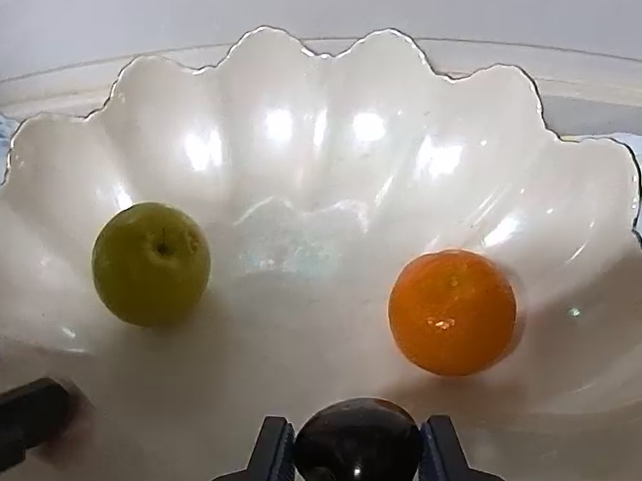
<question>To grasp the orange fruit located at x=452, y=314, what opening width is needed in millimetres? A rough figure will do.</question>
<answer>45 millimetres.</answer>
<question>Ranking the dark plum located at x=358, y=451 and the green fruit located at x=150, y=263 by distance from the camera, which comes out farther?</question>
<answer>The green fruit.</answer>
<question>Estimate the distance that separates the dark plum located at x=358, y=451 and the green fruit located at x=150, y=263. Use millimetres. A rough figure will do.</question>
<answer>112 millimetres.</answer>
